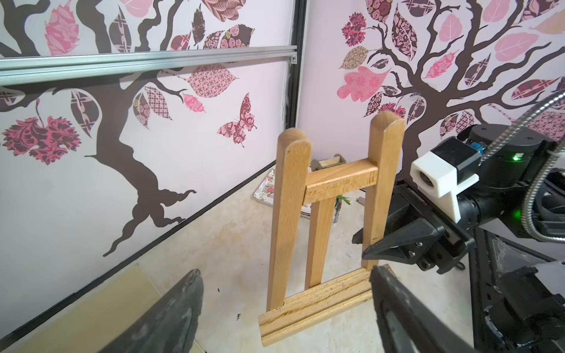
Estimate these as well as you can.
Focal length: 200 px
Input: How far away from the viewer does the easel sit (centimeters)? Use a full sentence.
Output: The z-distance from the camera to the easel is 23.5 cm.
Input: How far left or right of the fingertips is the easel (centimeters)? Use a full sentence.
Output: Relative to the jaws, the side-to-side position of the easel is 1.0 cm to the right.
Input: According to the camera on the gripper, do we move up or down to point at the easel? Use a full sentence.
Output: In this camera frame, the fingers aim at the easel once they move down.
